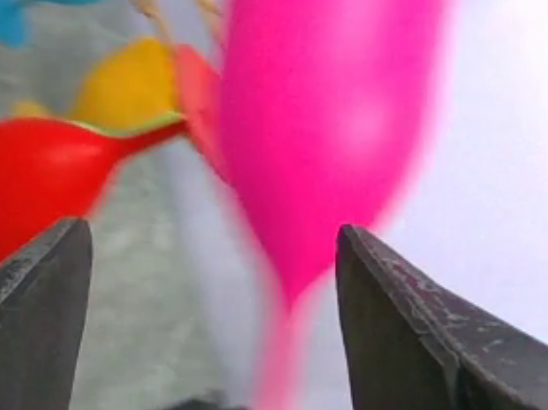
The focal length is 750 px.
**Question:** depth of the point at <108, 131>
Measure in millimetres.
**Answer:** ~734 millimetres

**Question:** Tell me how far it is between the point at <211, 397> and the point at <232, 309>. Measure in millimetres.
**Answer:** ~116 millimetres

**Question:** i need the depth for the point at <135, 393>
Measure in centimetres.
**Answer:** ~80.6 centimetres

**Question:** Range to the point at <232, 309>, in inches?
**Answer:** ~39.3 inches

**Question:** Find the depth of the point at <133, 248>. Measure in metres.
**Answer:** ~0.884 metres

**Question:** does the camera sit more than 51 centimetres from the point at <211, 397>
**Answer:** yes

